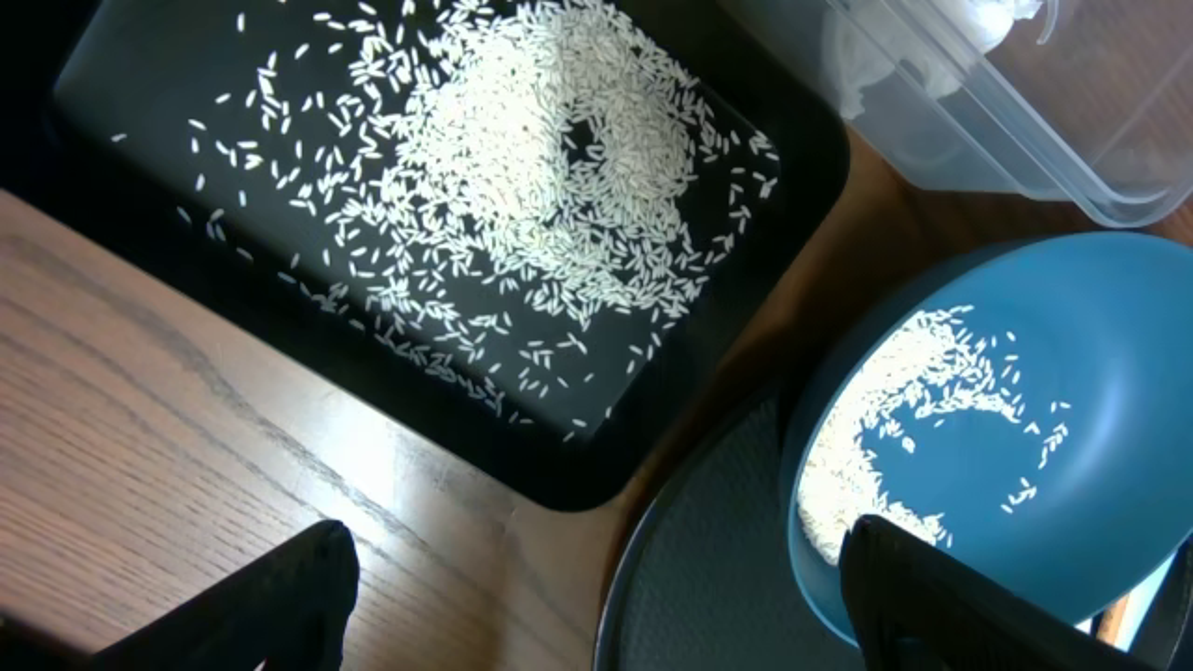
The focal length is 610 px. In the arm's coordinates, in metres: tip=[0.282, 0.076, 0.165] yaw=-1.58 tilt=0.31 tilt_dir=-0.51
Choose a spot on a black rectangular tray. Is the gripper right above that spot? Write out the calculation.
Black rectangular tray: at (146, 71)
Going straight down, the gripper lands at: (538, 338)
Gap right in the image: about -0.149 m
Gap up in the image: about 0.107 m
Image right, in the arm's axes = (cos(yaw), sin(yaw)) = (cos(-1.58), sin(-1.58)) = (-0.009, -1.000)
Image up, in the arm's axes = (-sin(yaw), cos(yaw)) = (1.000, -0.009)
Move = gap right * image right + gap up * image up = -0.149 * (-0.009, -1.000) + 0.107 * (1.000, -0.009) = (0.108, 0.148) m
Target = tip + move = (0.282, 0.076) + (0.108, 0.148) = (0.390, 0.224) m
Length of the move = sqrt(0.108^2 + 0.148^2) = 0.183 m
Lined up (within 0.02 m)? 0.183 >= 0.02, so no
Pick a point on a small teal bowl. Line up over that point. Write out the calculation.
Small teal bowl: at (1083, 291)
Going straight down, the gripper lands at: (538, 338)
Gap right in the image: about 0.233 m
Gap up in the image: about 0.024 m
Image right, in the arm's axes = (cos(yaw), sin(yaw)) = (cos(-1.58), sin(-1.58)) = (-0.009, -1.000)
Image up, in the arm's axes = (-sin(yaw), cos(yaw)) = (1.000, -0.009)
Move = gap right * image right + gap up * image up = 0.233 * (-0.009, -1.000) + 0.024 * (1.000, -0.009) = (0.022, -0.233) m
Target = tip + move = (0.282, 0.076) + (0.022, -0.233) = (0.304, -0.157) m
Length of the move = sqrt(0.022^2 + (-0.233)^2) = 0.234 m
Lined up before the move (within 0.02 m)? 0.234 >= 0.02, so no
